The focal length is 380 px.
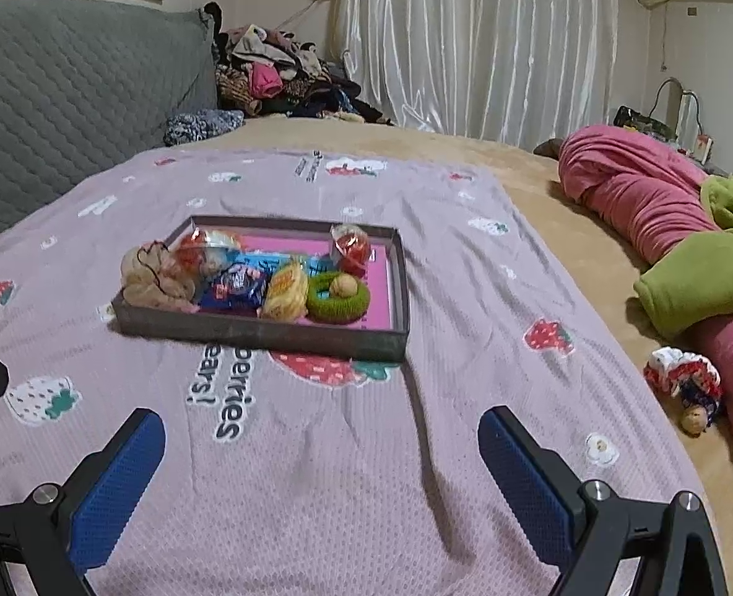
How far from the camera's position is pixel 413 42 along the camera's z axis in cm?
213.1

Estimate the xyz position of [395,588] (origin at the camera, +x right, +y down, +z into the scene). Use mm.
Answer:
(22, 166, 172)

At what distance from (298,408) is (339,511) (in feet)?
0.314

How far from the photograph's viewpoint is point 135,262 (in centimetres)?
35.1

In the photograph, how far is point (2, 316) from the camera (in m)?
0.302

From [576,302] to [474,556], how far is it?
391 millimetres

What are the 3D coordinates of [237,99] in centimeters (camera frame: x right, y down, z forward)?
(-60.1, -96.7, 158.6)

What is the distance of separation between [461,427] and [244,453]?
165mm

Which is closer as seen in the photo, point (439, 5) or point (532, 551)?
point (532, 551)

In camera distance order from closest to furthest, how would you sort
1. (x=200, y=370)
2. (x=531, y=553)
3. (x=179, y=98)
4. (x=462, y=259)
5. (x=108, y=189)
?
(x=531, y=553)
(x=200, y=370)
(x=462, y=259)
(x=108, y=189)
(x=179, y=98)

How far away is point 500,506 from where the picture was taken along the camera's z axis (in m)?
0.211

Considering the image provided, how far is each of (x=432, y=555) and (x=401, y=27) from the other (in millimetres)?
2749

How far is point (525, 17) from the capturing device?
2.035m

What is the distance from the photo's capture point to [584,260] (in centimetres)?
60.2

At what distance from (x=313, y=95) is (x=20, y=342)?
1.878 m

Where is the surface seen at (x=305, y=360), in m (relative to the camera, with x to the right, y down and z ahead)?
(-0.056, 0.057, 0.345)

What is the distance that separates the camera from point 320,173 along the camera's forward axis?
0.795 metres

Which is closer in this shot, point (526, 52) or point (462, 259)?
point (462, 259)

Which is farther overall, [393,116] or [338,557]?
[393,116]

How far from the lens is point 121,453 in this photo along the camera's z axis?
0.244 feet

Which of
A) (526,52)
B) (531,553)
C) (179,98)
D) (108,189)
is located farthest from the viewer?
(526,52)

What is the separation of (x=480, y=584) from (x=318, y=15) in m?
2.962

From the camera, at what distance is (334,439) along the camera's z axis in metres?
0.261
